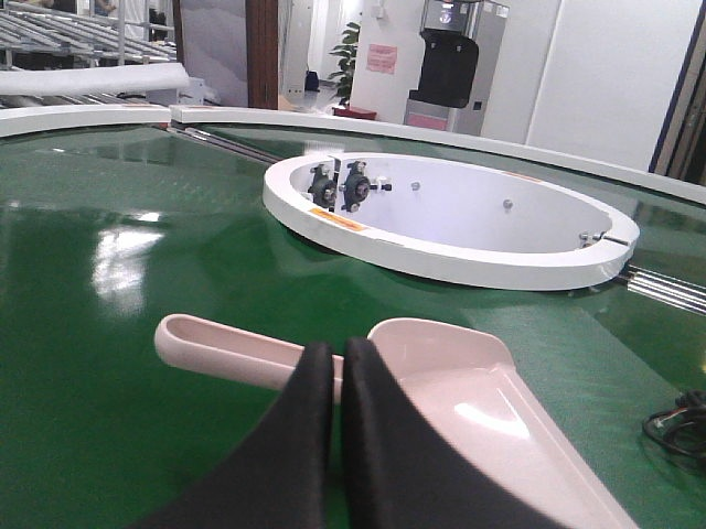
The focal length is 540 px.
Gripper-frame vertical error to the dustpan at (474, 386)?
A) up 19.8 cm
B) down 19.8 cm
B
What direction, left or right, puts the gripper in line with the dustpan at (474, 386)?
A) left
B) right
B
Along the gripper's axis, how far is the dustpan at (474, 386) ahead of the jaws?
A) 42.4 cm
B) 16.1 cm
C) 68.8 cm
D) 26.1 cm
D
